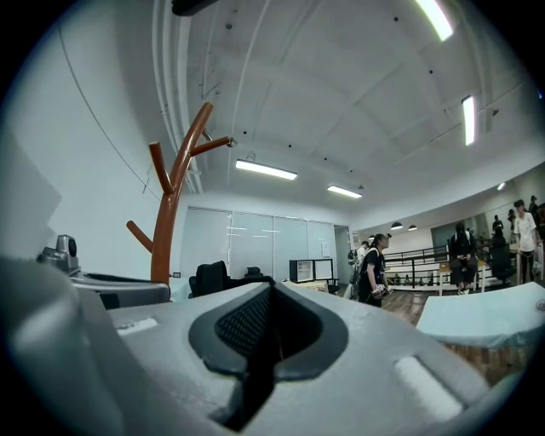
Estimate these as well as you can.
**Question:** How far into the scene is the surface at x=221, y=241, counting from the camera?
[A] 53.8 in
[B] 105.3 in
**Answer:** B

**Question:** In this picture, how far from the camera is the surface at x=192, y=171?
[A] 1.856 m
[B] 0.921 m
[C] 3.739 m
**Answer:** A

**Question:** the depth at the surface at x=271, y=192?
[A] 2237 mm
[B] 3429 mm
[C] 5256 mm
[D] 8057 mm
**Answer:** B

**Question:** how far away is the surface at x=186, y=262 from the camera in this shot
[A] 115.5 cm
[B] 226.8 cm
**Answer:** B

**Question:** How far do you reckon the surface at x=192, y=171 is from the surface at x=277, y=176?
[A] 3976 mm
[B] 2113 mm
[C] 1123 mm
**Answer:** B

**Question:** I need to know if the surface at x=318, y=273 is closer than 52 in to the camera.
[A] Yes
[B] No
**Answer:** B

